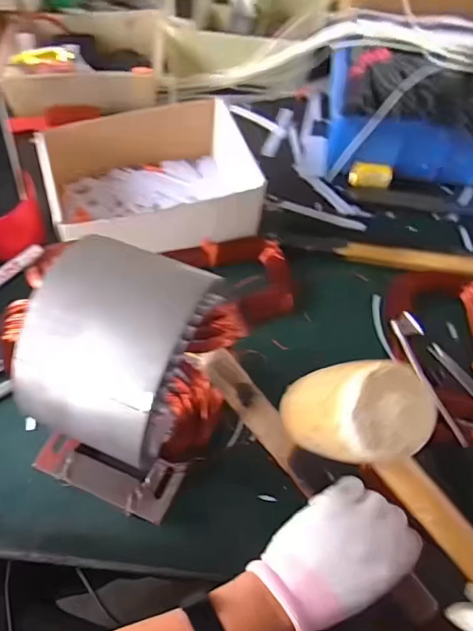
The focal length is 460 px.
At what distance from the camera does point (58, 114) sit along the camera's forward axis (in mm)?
718

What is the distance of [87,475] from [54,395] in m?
0.134

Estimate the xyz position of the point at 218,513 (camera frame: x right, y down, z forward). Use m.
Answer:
(-0.019, 0.210, 0.456)

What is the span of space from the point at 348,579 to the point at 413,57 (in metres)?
0.635

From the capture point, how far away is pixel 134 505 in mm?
381

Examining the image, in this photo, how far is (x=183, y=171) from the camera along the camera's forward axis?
676mm

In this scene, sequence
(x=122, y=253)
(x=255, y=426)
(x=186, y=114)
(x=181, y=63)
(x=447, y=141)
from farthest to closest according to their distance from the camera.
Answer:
(x=181, y=63)
(x=186, y=114)
(x=447, y=141)
(x=255, y=426)
(x=122, y=253)

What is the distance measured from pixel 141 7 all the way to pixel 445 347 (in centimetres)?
74.4

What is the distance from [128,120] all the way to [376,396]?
612mm

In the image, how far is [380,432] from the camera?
24.4 centimetres

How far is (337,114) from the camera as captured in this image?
2.206 feet

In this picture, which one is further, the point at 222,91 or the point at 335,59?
the point at 222,91

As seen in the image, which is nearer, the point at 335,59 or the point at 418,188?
the point at 335,59

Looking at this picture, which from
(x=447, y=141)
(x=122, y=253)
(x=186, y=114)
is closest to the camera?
(x=122, y=253)

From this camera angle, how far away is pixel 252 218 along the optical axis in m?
0.609

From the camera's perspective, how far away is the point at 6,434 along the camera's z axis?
428 mm

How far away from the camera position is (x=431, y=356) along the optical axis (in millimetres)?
531

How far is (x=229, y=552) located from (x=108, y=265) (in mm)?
315

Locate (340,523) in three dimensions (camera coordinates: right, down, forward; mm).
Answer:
(79, 162, 344)

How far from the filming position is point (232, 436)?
0.435 m

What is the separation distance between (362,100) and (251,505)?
0.503 metres

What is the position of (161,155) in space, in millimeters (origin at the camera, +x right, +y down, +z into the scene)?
(-121, -232, 745)

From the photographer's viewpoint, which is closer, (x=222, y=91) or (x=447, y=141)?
(x=447, y=141)
